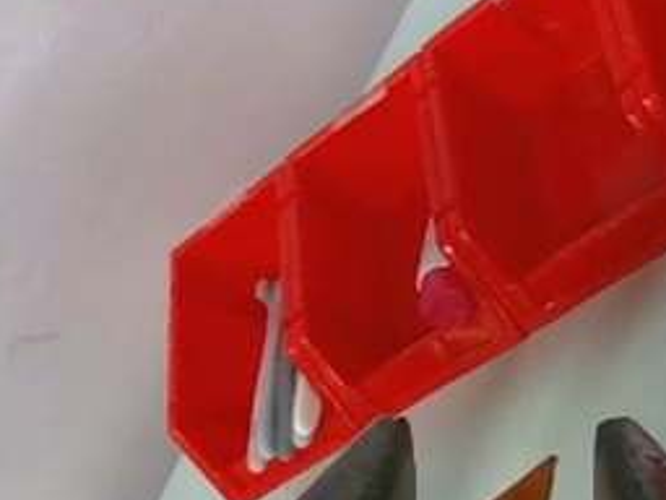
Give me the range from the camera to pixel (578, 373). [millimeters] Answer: approximately 572 millimeters
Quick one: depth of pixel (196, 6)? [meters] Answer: approximately 0.810 meters
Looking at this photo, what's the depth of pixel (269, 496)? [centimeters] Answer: approximately 73.0 centimeters
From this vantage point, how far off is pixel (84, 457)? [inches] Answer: approximately 33.8 inches
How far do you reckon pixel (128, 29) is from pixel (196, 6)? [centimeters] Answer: approximately 5.1 centimeters
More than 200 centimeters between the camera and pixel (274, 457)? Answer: no
